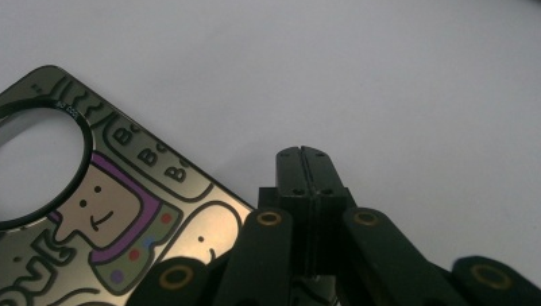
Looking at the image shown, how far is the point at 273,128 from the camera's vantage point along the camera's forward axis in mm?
136

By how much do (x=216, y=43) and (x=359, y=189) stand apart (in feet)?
0.344

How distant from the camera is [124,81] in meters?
0.146

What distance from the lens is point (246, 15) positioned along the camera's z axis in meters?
0.166

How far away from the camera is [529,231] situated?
4.67 inches

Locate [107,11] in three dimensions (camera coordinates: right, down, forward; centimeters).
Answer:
(-9.3, -8.1, 16.6)

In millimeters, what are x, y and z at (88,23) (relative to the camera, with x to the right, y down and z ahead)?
(-101, -72, 161)

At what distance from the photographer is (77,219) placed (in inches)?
4.17

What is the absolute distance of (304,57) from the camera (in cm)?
15.4

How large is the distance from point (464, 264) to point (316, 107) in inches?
3.86

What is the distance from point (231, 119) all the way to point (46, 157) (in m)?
0.083

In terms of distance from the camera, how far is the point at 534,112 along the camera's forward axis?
14.2 cm

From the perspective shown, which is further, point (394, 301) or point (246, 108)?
point (246, 108)

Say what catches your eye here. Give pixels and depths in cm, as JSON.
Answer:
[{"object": "cartoon phone case", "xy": [84, 216], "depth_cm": 10.6}]

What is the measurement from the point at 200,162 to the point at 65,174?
0.189ft

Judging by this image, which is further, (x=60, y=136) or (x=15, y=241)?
(x=60, y=136)

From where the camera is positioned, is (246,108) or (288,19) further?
(288,19)

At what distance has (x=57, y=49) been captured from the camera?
0.154m
